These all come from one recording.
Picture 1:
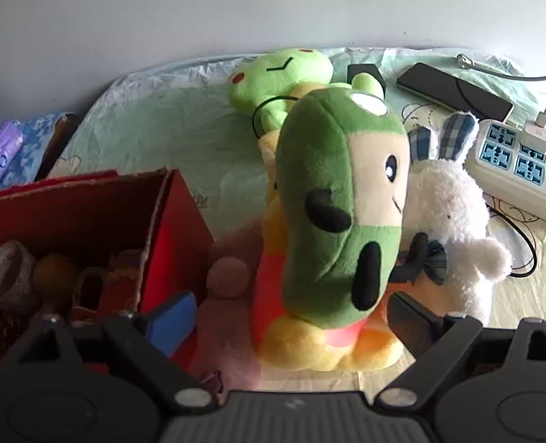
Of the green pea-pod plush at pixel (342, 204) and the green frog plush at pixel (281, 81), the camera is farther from the green frog plush.
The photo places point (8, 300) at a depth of 27.0 centimeters.
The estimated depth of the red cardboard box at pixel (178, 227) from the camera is 22.7 centimeters.
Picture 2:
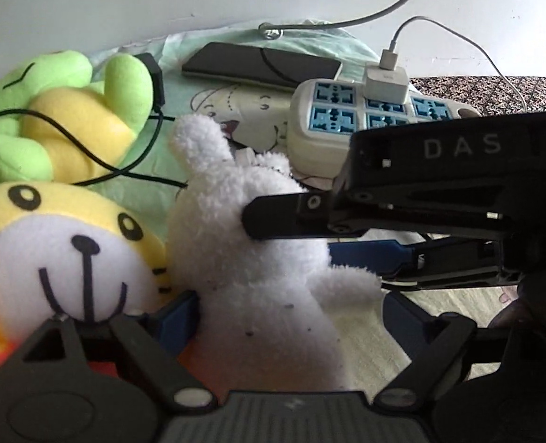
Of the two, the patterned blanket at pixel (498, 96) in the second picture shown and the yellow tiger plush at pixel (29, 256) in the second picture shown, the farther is the patterned blanket.
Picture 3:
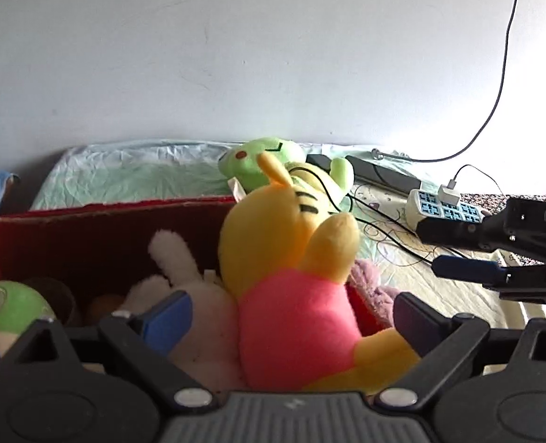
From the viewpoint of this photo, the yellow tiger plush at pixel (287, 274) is 19.6 centimeters away.
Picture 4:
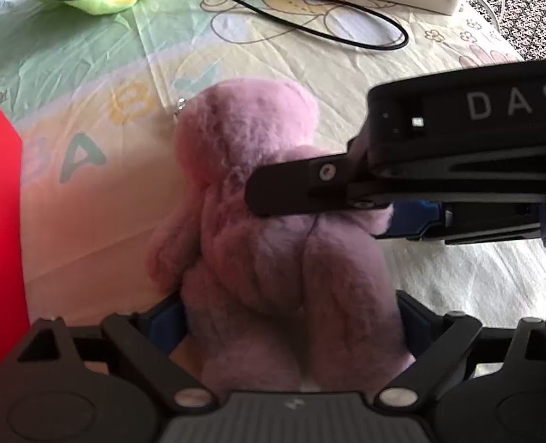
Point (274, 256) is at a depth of 11.6 centimeters.
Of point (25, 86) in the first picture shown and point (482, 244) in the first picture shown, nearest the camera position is point (482, 244) in the first picture shown.
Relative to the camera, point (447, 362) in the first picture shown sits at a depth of 6.9 centimeters.
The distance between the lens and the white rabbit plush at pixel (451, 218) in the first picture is 18.5 centimeters.
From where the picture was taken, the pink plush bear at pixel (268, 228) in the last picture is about 11.7 centimeters away.
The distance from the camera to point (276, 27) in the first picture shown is 51.1 centimeters.
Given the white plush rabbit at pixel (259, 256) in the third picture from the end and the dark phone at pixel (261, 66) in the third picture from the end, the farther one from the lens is the dark phone.
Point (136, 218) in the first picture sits 26.9 centimeters from the camera.
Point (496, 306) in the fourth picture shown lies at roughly 14.5 centimeters from the camera.
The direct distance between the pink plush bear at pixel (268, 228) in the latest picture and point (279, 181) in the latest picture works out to 1.7 centimeters.
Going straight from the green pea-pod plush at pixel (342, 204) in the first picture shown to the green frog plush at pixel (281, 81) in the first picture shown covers 26.7 centimeters.
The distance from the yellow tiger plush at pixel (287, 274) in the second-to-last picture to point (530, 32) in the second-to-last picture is 99.3 centimeters.
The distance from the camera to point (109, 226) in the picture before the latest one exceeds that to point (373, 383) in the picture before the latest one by 11.2 centimeters.
